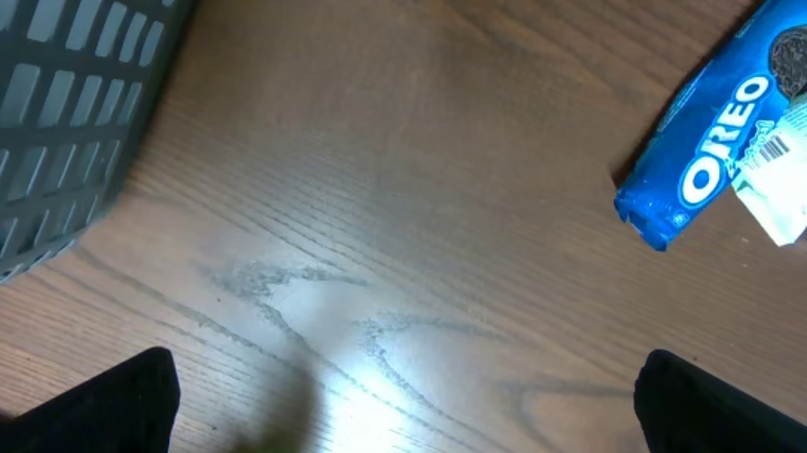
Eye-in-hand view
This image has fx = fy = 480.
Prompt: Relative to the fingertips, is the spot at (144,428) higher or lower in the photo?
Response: lower

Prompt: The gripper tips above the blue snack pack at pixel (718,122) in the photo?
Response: no

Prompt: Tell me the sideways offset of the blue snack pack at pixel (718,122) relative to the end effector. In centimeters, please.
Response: 19.3 right

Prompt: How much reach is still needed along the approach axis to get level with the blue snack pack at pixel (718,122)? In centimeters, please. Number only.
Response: 21.4

